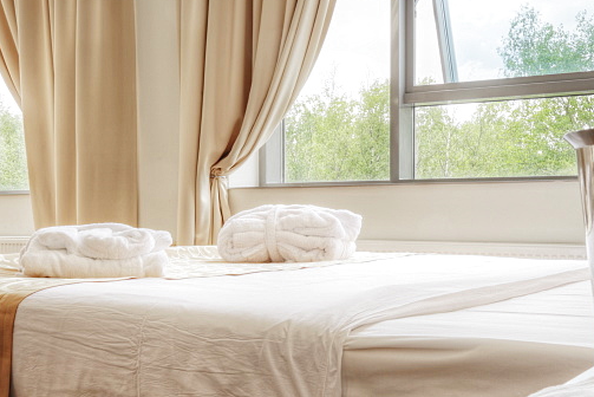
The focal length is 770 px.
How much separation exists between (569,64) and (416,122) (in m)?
0.77

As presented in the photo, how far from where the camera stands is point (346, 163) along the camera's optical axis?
154 inches

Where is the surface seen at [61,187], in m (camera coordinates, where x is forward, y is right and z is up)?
(4.25, -1.23, 0.05)

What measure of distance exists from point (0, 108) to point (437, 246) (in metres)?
3.14

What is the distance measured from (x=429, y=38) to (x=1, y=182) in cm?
293

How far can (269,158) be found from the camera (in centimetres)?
414

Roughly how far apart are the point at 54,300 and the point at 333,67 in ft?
9.04

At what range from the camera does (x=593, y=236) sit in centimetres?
54

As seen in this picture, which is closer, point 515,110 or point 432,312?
point 432,312

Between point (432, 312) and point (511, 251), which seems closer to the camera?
point (432, 312)

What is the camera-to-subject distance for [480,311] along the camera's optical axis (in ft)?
4.24

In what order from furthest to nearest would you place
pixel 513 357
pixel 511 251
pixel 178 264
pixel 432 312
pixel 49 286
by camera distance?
pixel 511 251, pixel 178 264, pixel 49 286, pixel 432 312, pixel 513 357

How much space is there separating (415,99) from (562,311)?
2.52 meters

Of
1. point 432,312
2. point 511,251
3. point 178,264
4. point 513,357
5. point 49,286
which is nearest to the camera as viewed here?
point 513,357

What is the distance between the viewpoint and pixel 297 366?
3.72 ft

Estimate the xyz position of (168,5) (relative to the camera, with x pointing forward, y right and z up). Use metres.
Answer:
(4.23, -0.66, 1.00)

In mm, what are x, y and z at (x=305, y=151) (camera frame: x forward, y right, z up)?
(4054, 50, 240)

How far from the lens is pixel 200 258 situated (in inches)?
98.6

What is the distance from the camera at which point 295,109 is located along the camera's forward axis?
13.4 feet

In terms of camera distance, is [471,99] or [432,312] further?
[471,99]

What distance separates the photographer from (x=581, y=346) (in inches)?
37.3

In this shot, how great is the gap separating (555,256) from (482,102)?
0.90 m

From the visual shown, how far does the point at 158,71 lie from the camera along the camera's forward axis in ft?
13.9
